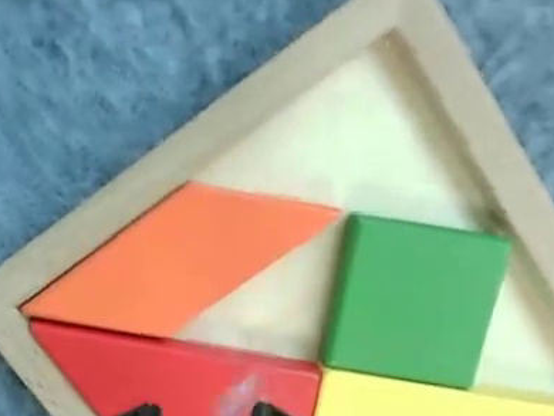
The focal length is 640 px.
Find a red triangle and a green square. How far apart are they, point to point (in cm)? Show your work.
Red triangle: at (206, 388), depth ≈ 14.8 cm
Green square: at (418, 286), depth ≈ 14.2 cm
Difference across the image ≈ 5.2 cm
Depth difference = 14.8 - 14.2 = 0.6 cm
Distance = √(difference across the image² + depth difference²) = √(5.2² + 0.6²) = 5.2 cm
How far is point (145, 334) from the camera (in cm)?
14.6
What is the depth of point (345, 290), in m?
0.14
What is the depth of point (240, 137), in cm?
13.6
